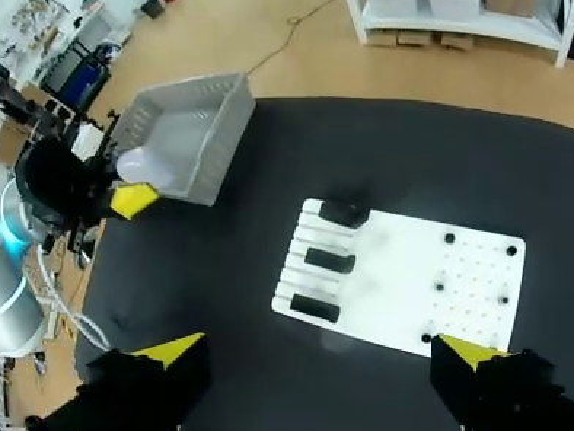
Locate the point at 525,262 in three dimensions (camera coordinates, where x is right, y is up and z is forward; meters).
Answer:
(0.277, -0.053, 0.280)

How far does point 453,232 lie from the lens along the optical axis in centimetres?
32.7

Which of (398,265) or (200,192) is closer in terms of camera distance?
(398,265)

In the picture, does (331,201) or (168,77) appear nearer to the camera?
(331,201)

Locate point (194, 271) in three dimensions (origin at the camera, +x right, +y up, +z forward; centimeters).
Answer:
(-14.8, -8.6, 46.8)

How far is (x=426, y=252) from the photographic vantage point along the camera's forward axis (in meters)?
0.333

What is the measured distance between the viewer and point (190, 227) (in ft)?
1.651

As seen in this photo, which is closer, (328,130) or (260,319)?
(260,319)

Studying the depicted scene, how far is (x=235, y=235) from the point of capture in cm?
46.1

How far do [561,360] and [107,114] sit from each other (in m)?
3.485

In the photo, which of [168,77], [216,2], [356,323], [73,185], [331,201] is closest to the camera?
[73,185]

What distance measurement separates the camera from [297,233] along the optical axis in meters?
0.411

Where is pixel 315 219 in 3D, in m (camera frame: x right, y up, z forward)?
(0.037, -0.005, 0.408)

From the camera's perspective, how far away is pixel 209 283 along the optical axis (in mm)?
449

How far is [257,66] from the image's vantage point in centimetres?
185.7

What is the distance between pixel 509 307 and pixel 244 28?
255.8 cm

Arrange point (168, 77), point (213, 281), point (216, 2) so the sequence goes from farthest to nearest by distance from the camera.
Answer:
point (216, 2)
point (168, 77)
point (213, 281)

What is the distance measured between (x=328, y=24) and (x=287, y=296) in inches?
77.28

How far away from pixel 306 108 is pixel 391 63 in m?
1.232

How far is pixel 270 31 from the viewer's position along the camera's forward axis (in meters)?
1.977

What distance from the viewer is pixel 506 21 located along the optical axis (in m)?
1.046

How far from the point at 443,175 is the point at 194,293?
0.399 metres

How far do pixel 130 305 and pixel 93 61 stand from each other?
153.19 inches
